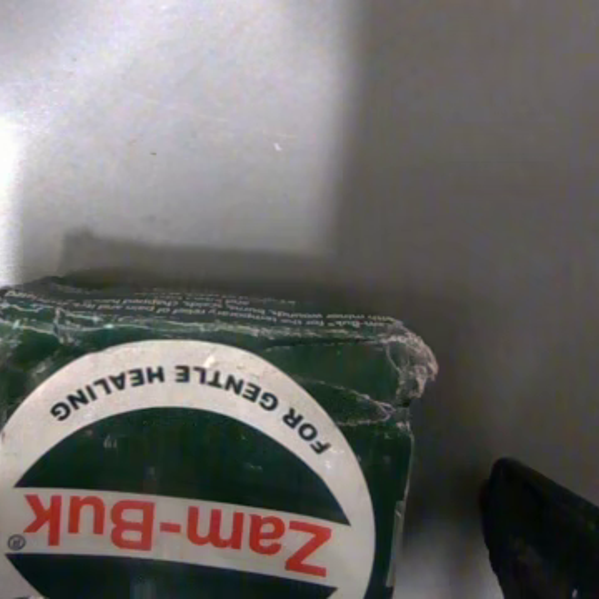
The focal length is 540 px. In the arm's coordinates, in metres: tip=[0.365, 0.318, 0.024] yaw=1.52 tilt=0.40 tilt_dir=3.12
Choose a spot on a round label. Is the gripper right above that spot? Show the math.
Round label: at (172, 473)
Going straight down, the gripper lands at: (234, 491)
Offset right in the image ≈ -0.008 m
Offset up in the image ≈ 0.013 m
Image right, in the arm's axes = (cos(yaw), sin(yaw)) = (cos(1.52), sin(1.52)) = (0.051, 0.999)
Image up, in the arm's axes = (-sin(yaw), cos(yaw)) = (-0.999, 0.051)
Move = offset right · image right + offset up · image up = -0.008 · (0.051, 0.999) + 0.013 · (-0.999, 0.051) = (-0.013, -0.007) m
New position = tip + move = (0.365, 0.318) + (-0.013, -0.007) = (0.352, 0.311) m
Distance to move = √((-0.013)² + (-0.007)²) = 0.015 m
Lined up (within 0.02 m)? 0.015 < 0.02, so yes
